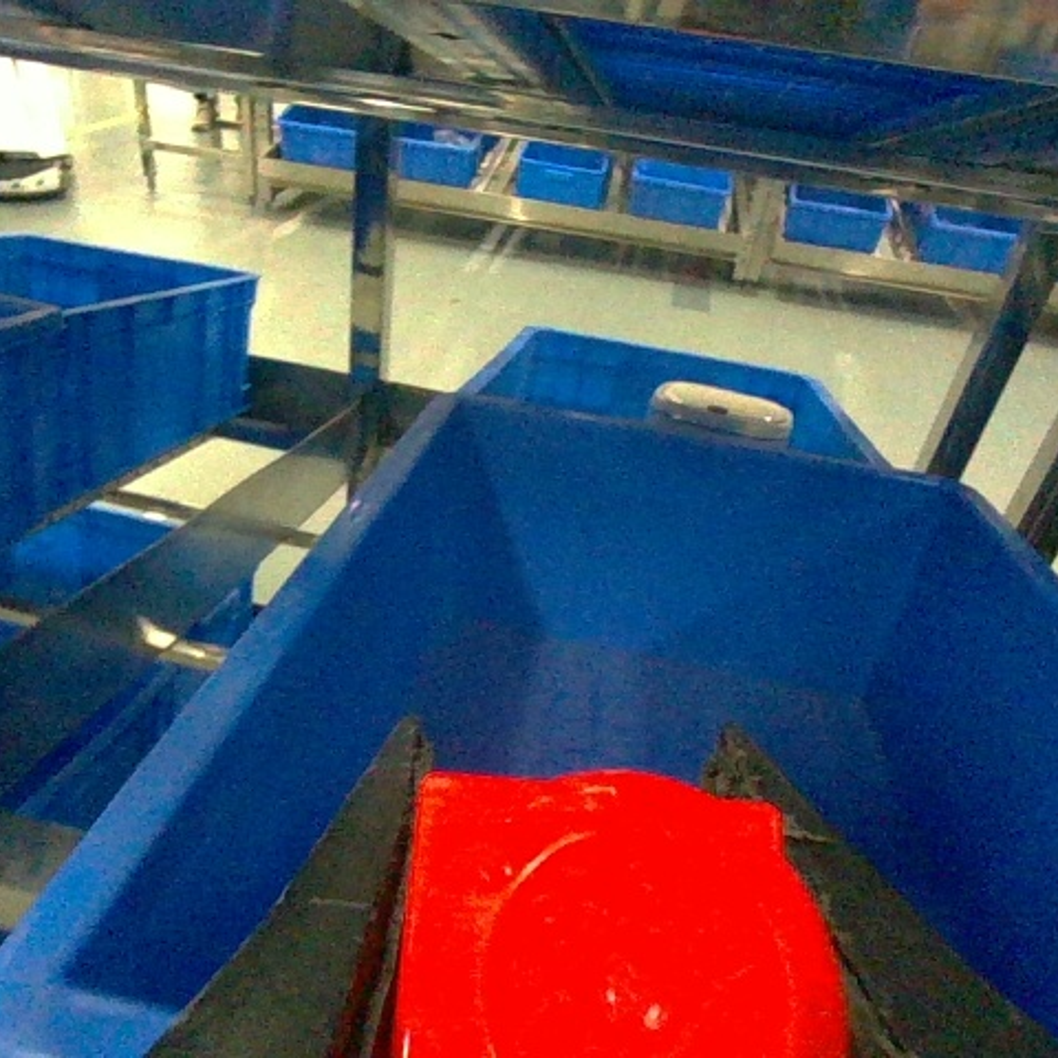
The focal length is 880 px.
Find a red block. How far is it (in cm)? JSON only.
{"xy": [598, 913], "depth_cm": 6.6}
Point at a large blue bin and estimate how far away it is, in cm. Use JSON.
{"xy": [525, 622], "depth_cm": 64.4}
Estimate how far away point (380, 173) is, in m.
0.918
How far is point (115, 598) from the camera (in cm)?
56.6
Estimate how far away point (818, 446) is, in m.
0.813
